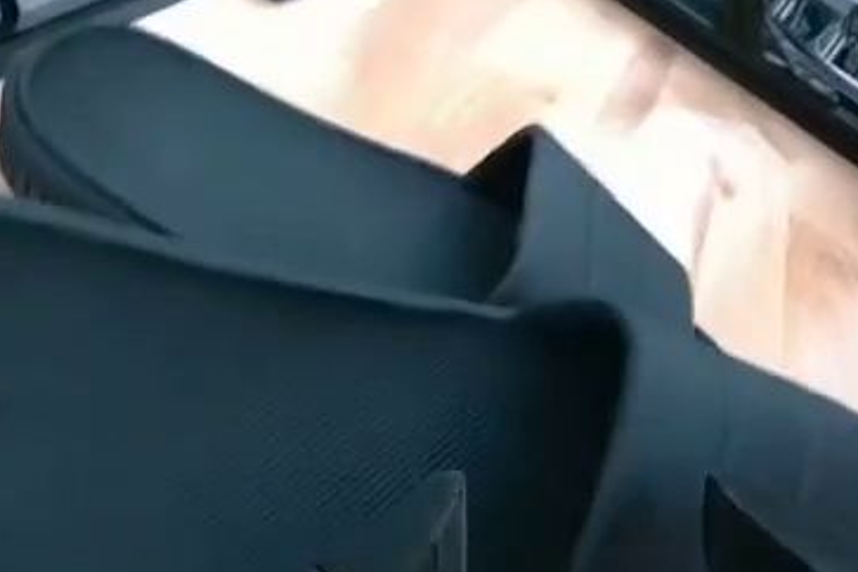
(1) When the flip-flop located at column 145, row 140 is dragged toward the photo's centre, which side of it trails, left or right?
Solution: Left
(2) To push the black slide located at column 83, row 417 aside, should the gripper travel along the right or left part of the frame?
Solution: Left
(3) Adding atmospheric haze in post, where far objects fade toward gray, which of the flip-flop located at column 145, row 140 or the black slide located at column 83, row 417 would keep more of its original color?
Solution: The black slide
